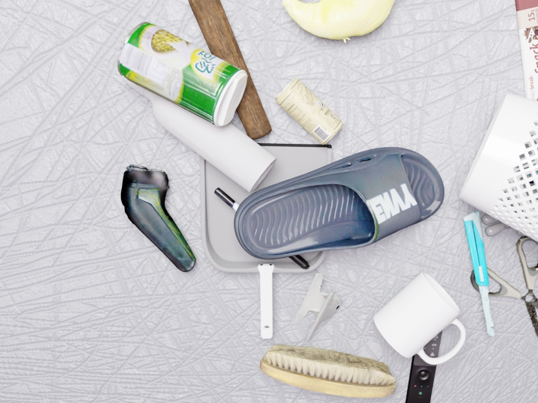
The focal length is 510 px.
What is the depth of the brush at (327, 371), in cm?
71.0
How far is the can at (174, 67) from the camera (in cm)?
55.4
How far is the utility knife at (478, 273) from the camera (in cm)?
69.6
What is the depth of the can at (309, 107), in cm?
61.8
